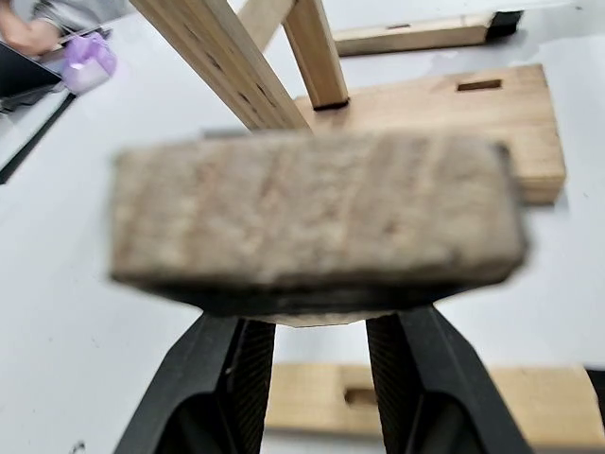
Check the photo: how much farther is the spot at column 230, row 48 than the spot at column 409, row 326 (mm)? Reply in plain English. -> Roughly 91 mm.
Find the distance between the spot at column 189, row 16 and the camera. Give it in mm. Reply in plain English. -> I'd estimate 140 mm.
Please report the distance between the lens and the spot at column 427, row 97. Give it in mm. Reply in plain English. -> Roughly 271 mm from the viewpoint.
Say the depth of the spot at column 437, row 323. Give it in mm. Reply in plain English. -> I'd say 64 mm.
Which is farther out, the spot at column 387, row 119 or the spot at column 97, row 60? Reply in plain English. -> I'd go with the spot at column 97, row 60.
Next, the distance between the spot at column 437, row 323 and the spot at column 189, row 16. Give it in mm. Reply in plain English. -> 174 mm or so.
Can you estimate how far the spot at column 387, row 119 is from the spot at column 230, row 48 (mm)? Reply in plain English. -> Looks like 168 mm.
